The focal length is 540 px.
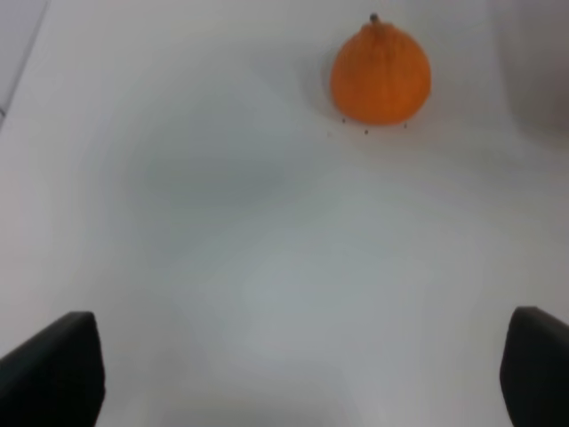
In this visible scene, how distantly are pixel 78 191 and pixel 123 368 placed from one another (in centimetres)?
39.1

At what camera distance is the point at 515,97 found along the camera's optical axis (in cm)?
46.9

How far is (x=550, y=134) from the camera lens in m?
0.45

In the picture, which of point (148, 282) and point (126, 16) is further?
point (126, 16)

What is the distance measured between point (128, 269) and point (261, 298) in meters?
0.11

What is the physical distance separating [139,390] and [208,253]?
4.33 inches

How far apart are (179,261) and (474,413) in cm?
23.6

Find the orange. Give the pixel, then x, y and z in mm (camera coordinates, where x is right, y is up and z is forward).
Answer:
(381,73), at (71, 110, 414)

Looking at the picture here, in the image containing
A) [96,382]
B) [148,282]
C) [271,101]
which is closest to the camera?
[96,382]

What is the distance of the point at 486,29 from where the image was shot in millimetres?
515

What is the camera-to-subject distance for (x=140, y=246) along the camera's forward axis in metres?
0.43

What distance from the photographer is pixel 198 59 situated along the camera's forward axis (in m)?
0.54

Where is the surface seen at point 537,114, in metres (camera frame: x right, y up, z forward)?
(0.208, 0.086, 0.457)

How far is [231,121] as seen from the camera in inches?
19.32

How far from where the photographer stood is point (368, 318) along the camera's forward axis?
0.38 meters

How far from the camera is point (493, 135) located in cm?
45.0

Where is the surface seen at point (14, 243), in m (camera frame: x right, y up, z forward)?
(-0.227, -0.022, 0.450)

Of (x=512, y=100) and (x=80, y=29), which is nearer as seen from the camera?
(x=512, y=100)
